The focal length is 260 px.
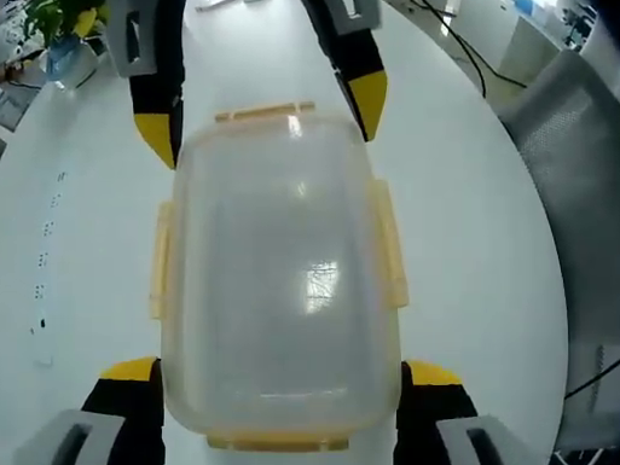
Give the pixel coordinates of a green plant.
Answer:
(70, 0)

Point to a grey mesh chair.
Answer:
[590,187]

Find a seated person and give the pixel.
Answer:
[4,42]

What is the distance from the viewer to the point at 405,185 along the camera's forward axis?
206 mm

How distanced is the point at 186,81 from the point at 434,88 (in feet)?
1.067

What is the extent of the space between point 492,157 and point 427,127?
0.084m

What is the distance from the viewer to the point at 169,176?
217 mm

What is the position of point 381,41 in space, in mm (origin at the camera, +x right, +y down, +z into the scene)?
(117, -293, 302)

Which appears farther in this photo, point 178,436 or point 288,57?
point 288,57

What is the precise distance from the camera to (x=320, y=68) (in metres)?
0.269

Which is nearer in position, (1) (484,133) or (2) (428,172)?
(2) (428,172)

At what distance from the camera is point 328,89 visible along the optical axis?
0.252m

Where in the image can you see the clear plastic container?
(282, 272)

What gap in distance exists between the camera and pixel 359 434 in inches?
5.42

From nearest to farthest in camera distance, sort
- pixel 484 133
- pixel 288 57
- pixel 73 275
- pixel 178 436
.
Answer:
pixel 178 436 < pixel 73 275 < pixel 484 133 < pixel 288 57

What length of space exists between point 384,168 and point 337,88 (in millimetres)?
116

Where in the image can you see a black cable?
(452, 33)

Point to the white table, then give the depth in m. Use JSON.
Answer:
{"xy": [82, 236], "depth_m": 0.198}

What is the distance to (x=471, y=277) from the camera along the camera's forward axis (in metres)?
0.177

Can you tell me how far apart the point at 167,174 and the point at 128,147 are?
90 mm

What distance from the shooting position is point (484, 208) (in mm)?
198

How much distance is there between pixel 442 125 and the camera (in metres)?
0.234

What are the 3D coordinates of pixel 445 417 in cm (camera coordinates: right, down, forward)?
(4.4, 5.6, 5.6)
